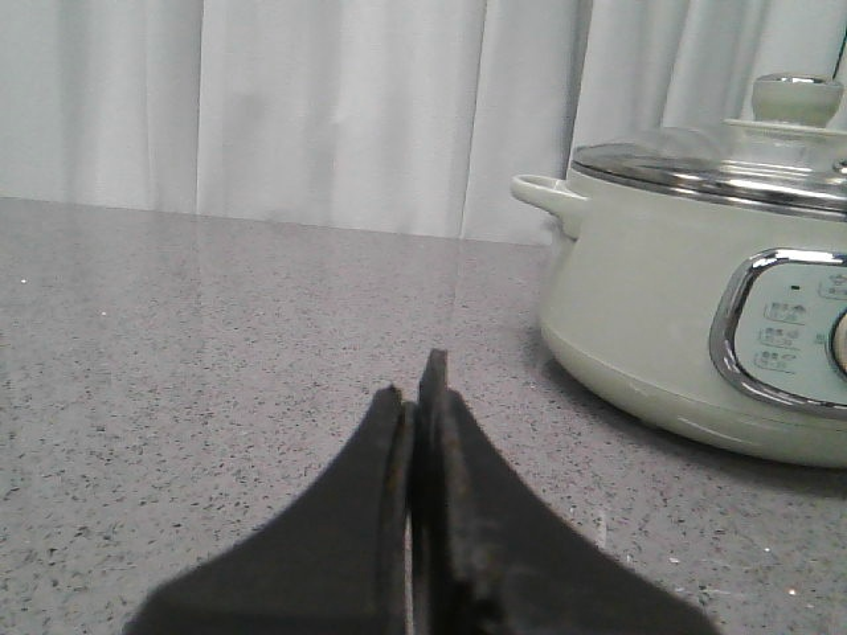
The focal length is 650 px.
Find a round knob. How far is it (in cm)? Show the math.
Pixel: (807, 99)
Endpoints: (794, 124), (799, 74)
Size in pixels = √((799 − 794)² + (124 − 74)²) = 50 px
True size ≈ 2.7 cm
Distance = focal length × true size / size in pixels = 650 × 2.7 / 50 = 35.1 cm
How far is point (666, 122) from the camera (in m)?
0.75
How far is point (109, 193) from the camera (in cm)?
76.0
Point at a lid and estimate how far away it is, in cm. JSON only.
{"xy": [774, 144], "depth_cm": 35.5}
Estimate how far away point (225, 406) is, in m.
0.34
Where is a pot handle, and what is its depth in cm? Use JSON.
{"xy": [545, 192], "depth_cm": 36.8}
